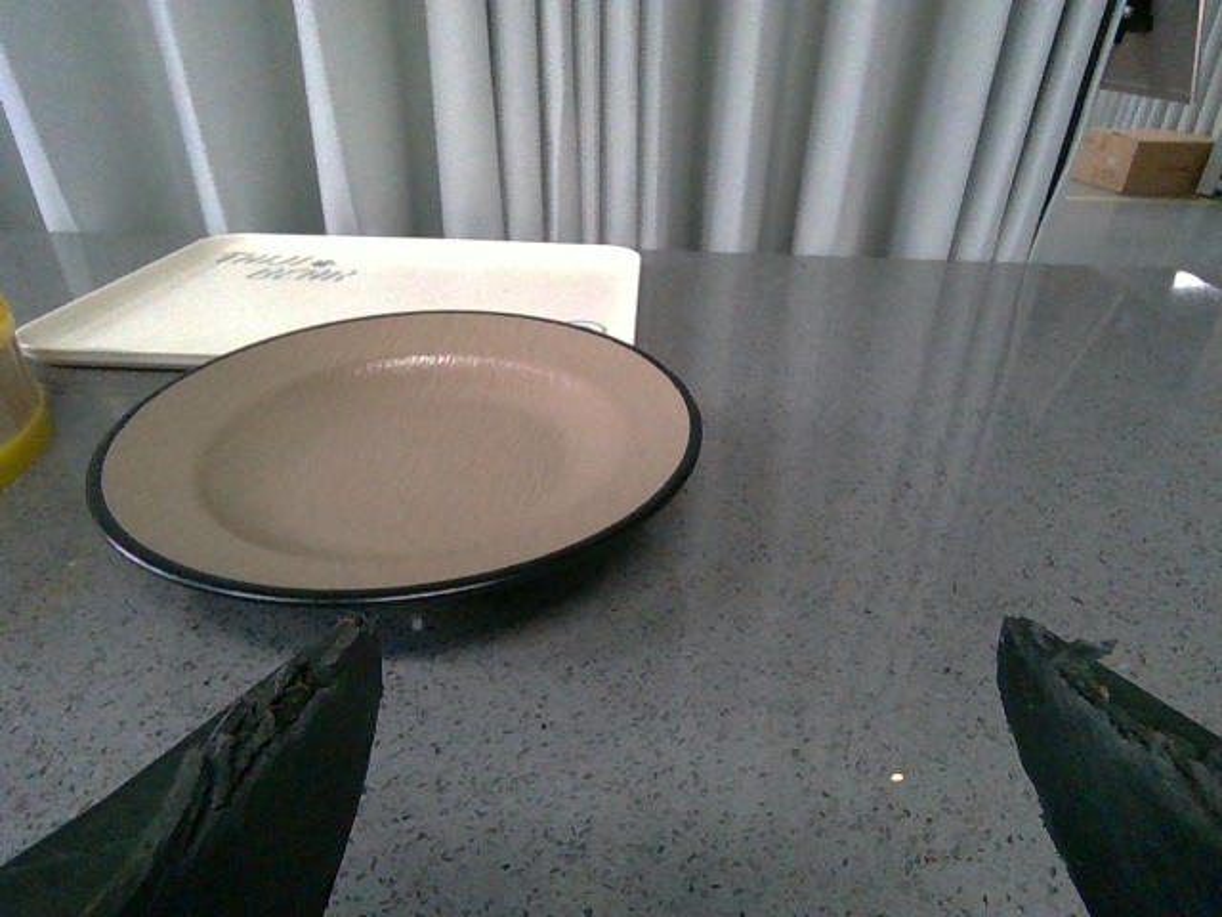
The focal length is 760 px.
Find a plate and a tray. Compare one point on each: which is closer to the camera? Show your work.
Plate: at (392, 449), depth: about 33.9 cm
Tray: at (384, 277), depth: about 63.7 cm
Comparison: 33.9 < 63.7
Closer to the camera: plate
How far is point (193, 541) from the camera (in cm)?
24.0
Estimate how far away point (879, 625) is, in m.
0.28
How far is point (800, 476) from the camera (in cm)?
36.9
